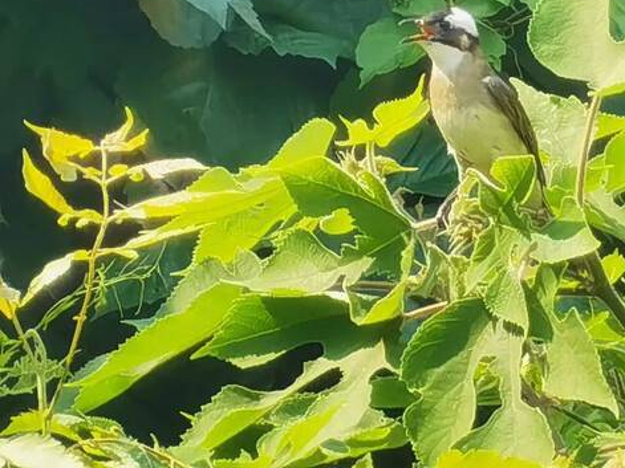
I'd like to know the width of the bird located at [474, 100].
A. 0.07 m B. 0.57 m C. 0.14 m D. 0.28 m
A

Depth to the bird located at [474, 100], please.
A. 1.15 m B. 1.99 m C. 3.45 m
B

